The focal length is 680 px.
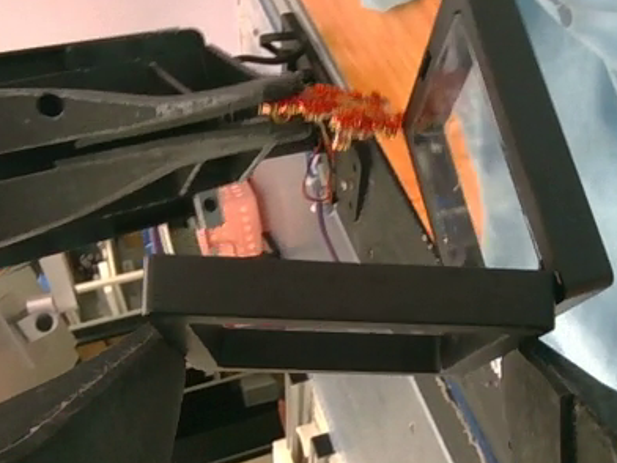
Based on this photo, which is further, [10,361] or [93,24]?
[10,361]

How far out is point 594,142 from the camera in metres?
0.219

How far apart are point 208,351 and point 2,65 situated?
16.4cm

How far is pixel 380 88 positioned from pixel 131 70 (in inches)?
8.77

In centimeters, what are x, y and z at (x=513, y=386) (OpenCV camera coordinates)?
(4.1, 3.1, 13.1)

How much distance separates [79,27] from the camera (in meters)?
0.789

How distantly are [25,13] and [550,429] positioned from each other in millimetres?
785

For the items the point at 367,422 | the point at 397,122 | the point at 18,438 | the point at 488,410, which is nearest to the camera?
the point at 18,438

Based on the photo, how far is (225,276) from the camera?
0.111m

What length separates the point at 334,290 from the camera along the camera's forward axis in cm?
11.0

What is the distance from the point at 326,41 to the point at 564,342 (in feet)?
1.151

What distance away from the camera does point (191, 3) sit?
805 millimetres

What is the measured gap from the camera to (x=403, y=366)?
154 mm

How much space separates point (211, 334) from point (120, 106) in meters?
0.102

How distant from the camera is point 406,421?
0.527m

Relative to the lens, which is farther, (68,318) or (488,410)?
(68,318)

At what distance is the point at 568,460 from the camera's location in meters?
0.093

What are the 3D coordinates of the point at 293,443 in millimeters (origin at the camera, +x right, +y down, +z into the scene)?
(-22, 336, 1063)

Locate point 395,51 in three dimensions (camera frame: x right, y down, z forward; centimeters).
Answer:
(5.3, -10.6, 40.1)

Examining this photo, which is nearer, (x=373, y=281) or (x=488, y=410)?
(x=373, y=281)

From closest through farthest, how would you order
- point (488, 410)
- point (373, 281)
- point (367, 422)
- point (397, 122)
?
point (373, 281) → point (397, 122) → point (488, 410) → point (367, 422)

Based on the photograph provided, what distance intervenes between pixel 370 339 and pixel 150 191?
130mm

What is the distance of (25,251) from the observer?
0.802 ft
